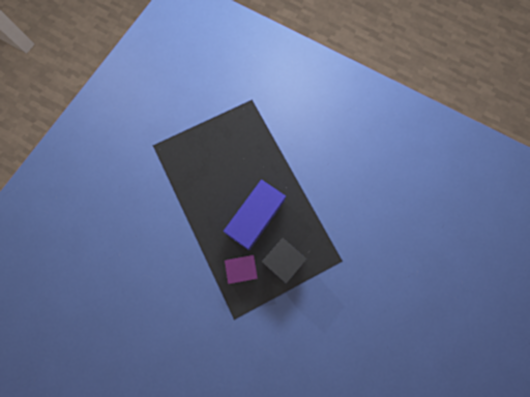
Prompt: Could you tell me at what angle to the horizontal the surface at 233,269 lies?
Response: Roughly 0°.

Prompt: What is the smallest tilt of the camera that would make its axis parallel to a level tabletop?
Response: Roughly 77°.

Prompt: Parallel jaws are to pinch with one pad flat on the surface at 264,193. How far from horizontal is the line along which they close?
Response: Roughly 90°.

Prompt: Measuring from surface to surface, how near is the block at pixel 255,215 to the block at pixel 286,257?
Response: Roughly 0.030 m.

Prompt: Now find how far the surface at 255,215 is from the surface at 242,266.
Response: Roughly 0.086 m.

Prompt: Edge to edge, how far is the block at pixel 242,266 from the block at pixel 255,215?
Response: Roughly 0.011 m.

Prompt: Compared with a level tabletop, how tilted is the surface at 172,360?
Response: Roughly 0°.

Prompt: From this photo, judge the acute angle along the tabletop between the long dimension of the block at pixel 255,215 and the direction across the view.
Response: Roughly 55°.

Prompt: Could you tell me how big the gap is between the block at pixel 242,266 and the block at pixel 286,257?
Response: Roughly 0.012 m.

